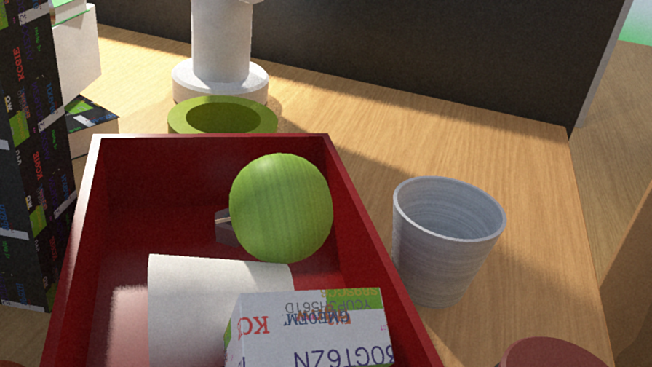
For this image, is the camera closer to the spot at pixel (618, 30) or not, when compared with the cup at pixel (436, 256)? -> No
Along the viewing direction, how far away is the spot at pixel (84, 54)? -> Around 57.9 centimeters
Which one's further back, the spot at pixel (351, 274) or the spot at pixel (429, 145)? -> The spot at pixel (429, 145)
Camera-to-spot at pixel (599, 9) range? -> Around 68.6 centimeters
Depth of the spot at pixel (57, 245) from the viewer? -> Around 37.8 centimeters
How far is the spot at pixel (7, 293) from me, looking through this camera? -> Around 37.8 centimeters
